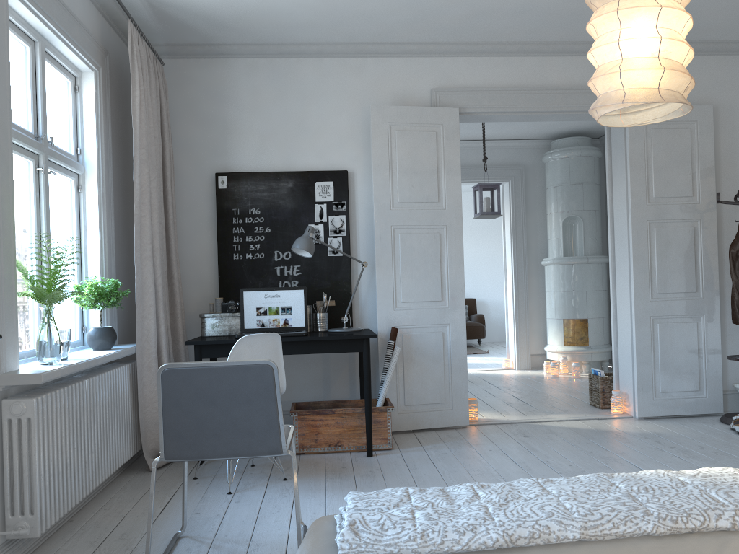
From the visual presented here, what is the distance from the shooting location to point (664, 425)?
4.55 metres

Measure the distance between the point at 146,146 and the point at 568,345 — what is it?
528cm

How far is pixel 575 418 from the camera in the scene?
4867mm

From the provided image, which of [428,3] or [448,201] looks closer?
[428,3]

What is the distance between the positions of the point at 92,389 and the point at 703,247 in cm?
428

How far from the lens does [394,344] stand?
4468mm

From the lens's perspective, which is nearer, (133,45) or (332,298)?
(133,45)

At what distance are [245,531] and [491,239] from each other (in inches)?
384

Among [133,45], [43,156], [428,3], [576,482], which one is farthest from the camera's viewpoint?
[428,3]

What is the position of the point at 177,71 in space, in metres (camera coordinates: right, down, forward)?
(-1.39, -1.57, 4.61)

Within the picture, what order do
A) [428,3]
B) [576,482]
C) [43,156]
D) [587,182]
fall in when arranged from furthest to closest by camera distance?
[587,182] > [428,3] > [43,156] > [576,482]

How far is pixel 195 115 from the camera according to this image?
15.2ft

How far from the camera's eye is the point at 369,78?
4716mm

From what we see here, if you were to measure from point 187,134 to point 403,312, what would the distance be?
6.62 feet

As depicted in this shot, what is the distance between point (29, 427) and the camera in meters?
2.54

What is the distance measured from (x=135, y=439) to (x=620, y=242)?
3.76 metres

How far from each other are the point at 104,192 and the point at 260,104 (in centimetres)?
141

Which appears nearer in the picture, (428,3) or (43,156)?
(43,156)

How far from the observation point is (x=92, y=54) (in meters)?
3.62

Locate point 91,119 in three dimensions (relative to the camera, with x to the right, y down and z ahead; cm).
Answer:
(-161, -98, 370)

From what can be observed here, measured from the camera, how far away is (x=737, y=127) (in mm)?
4918

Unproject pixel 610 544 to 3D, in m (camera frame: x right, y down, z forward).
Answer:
(0.43, 0.46, 1.14)

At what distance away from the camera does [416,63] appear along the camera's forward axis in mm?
4742
